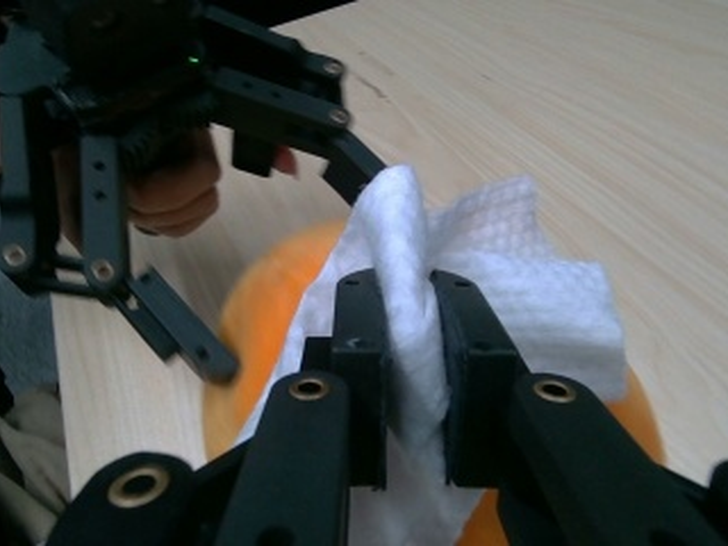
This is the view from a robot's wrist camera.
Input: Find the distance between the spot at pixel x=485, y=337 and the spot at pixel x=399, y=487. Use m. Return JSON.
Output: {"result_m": 0.031}
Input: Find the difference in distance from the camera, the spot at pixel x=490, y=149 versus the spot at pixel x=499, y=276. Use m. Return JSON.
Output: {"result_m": 0.224}
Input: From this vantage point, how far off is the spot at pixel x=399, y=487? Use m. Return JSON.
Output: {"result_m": 0.084}
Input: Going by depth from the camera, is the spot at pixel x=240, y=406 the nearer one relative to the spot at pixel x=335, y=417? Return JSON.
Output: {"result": false}
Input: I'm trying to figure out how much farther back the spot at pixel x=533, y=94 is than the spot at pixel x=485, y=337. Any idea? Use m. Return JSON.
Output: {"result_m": 0.300}
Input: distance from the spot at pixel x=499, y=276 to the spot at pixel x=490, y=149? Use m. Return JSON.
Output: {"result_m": 0.246}
